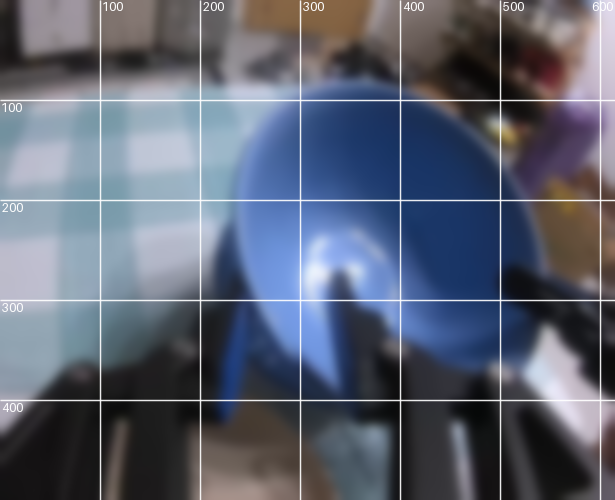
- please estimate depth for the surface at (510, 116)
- 1612 mm
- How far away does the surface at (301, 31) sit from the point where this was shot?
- 2486 mm
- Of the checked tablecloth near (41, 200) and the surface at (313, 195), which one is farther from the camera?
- the checked tablecloth near (41, 200)
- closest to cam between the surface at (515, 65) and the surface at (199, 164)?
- the surface at (199, 164)
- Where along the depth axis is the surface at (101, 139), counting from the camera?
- 428 mm
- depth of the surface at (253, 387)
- 292 mm
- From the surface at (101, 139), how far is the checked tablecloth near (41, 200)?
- 141 mm
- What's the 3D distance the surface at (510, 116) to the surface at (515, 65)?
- 297 mm
